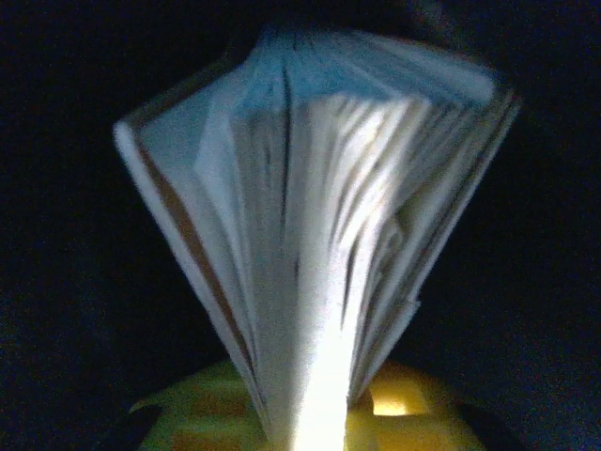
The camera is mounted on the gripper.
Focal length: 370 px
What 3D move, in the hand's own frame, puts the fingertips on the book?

Go 1 mm left, 39 mm up and 15 mm back.

